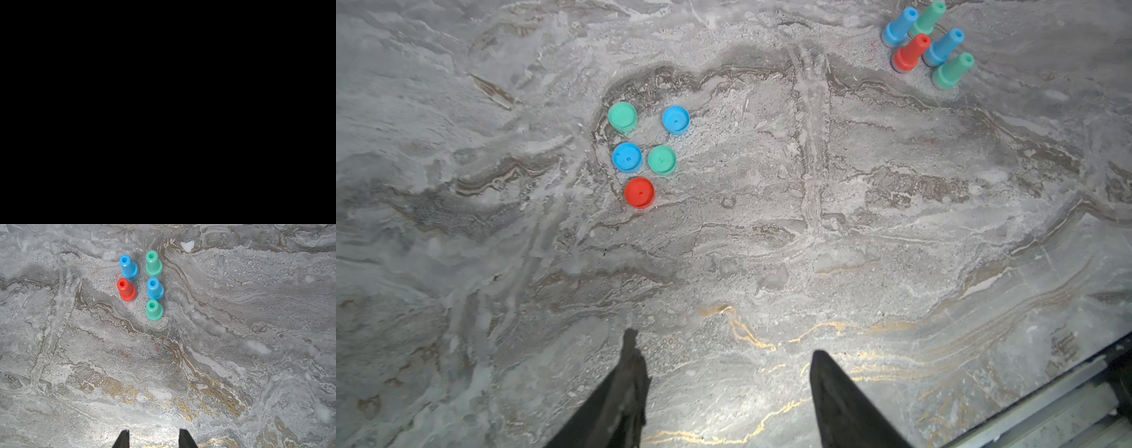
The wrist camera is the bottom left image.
Is the red stamp near column 126, row 289 on the gripper's line, within 43 millimeters? Yes or no? No
If the hand keeps moving straight where it points, how far until the fingertips are level with the red stamp near column 126, row 289? Roughly is fine. Around 171 millimeters
